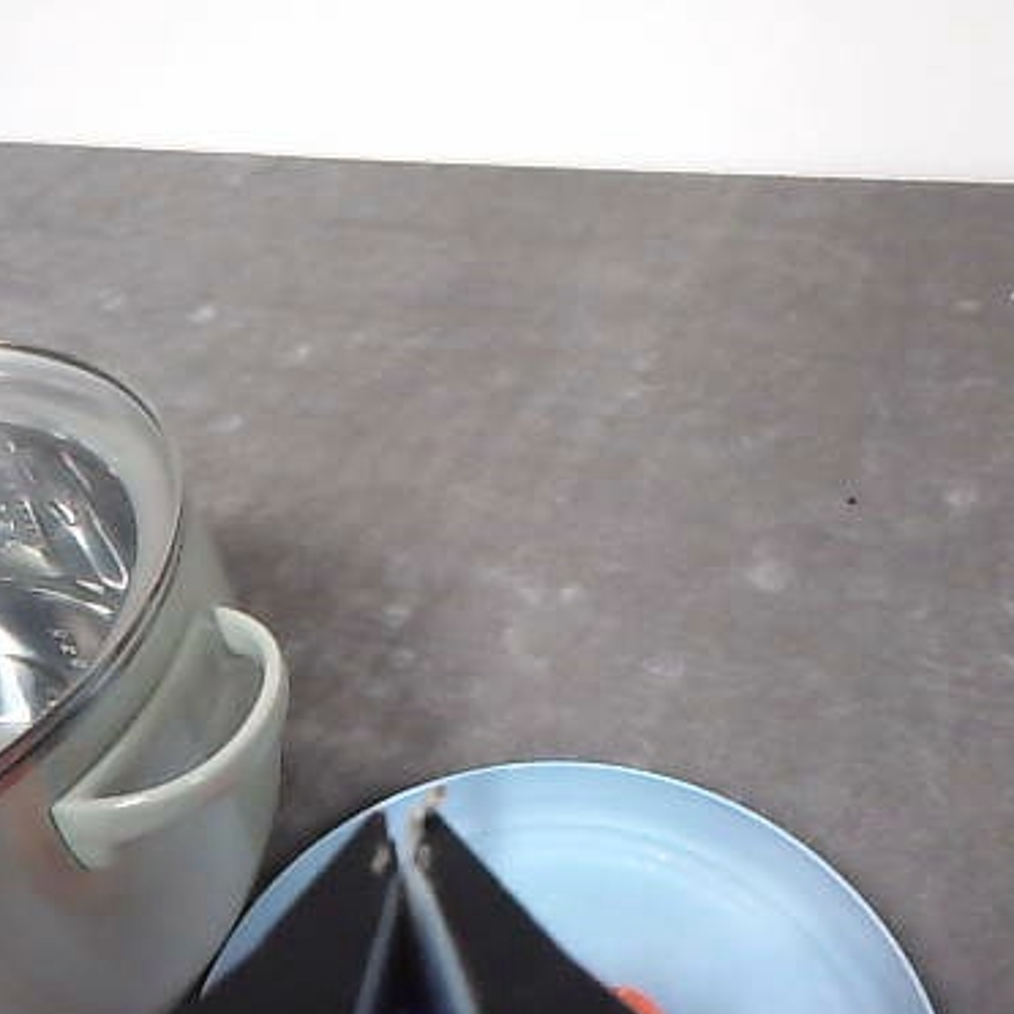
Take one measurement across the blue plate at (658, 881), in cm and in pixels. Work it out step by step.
Physical size ≈ 6.2 cm
Opposite edges: (635, 985), (763, 819)
Size in the image = sqrt((763 - 635)^2 + (985 - 819)^2) = 210 px
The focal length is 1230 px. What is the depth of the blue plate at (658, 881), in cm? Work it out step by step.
Depth = focal length * physical size / size in the image = 1230 * 6.2 / 210 = 36.3 cm
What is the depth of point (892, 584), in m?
0.460
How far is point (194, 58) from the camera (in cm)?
83.7
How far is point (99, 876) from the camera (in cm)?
30.2
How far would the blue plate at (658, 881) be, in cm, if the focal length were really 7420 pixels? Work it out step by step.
Depth = focal length * physical size / size in the image = 7420 * 6.2 / 210 = 219.1 cm
